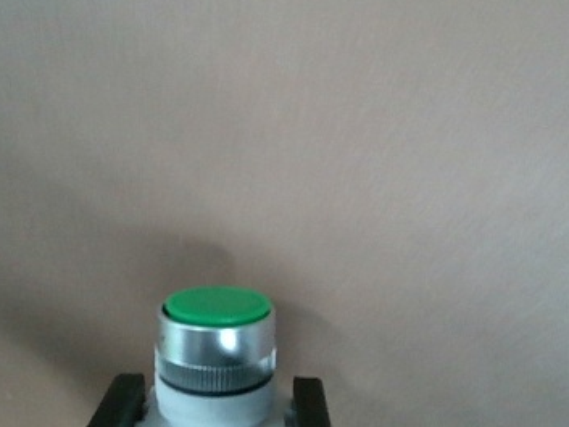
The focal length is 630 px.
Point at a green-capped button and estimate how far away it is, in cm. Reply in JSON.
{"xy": [203, 306], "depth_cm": 14.3}
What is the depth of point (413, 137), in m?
0.169
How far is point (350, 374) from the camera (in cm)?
18.0
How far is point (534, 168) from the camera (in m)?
0.169
